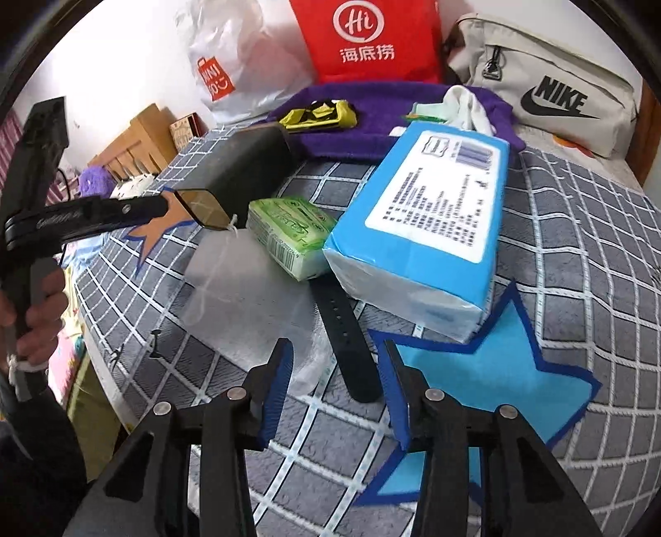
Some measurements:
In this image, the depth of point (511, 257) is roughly 159 mm.
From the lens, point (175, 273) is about 232 mm away.
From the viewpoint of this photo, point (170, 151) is 741 mm away.
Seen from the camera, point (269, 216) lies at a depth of 167 mm.
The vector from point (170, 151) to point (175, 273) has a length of 856 mm.
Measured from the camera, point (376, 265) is 120 mm away.
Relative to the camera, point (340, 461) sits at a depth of 122 mm.
